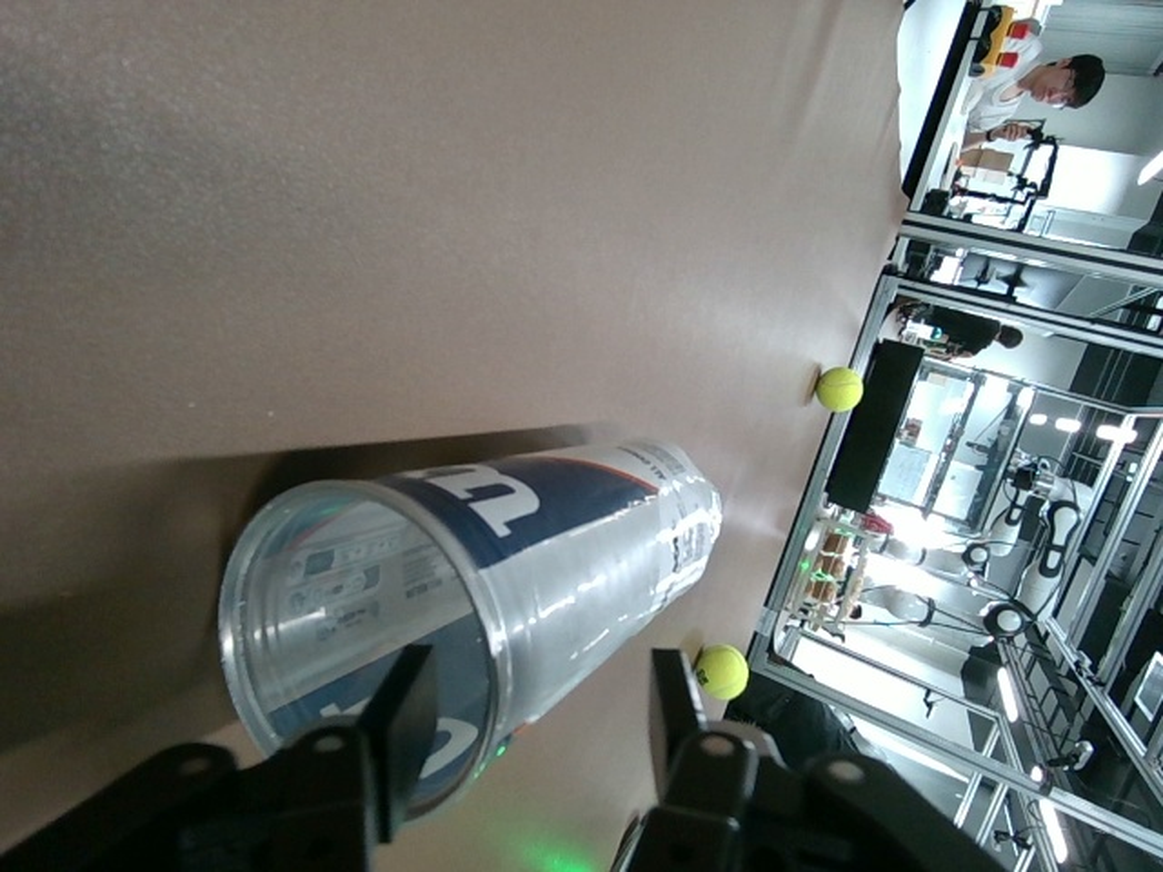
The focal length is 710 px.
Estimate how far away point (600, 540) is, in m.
0.194
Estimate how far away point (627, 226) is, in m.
0.298
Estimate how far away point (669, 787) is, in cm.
10.5
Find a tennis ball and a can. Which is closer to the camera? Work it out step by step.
Tennis ball: at (720, 667), depth ≈ 89.6 cm
Can: at (522, 564), depth ≈ 15.8 cm
Depths: 15.8 < 89.6
Closer to the camera: can
